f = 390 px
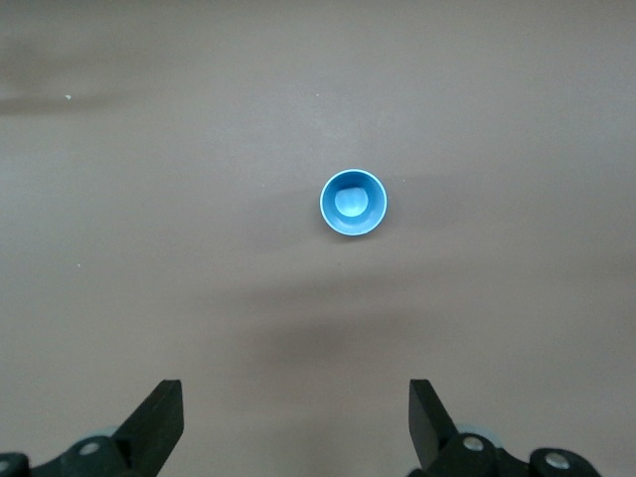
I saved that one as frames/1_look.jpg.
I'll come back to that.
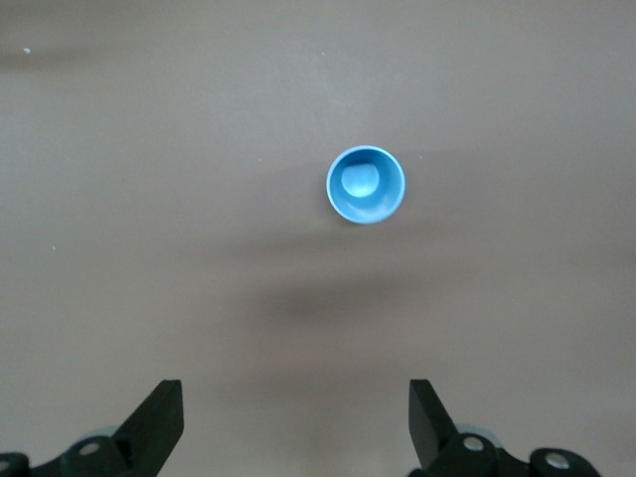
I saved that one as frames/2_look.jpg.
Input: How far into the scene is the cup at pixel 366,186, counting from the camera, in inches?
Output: 19.3
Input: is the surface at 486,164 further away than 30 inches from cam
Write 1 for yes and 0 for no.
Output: 0
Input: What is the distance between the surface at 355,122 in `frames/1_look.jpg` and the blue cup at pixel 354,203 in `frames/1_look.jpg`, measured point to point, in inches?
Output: 4.5
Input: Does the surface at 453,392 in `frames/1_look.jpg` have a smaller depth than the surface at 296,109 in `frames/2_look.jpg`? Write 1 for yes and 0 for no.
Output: 0
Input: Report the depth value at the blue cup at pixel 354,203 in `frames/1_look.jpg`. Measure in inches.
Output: 22.3
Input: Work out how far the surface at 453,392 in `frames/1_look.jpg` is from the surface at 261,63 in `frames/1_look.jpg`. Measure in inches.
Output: 22.5
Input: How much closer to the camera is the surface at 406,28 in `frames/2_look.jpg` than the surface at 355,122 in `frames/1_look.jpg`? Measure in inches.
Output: 3.8
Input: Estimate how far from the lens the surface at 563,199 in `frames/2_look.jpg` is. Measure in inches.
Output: 19.6
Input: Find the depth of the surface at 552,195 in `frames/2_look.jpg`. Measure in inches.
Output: 19.6
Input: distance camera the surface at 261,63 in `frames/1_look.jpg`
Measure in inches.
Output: 21.3
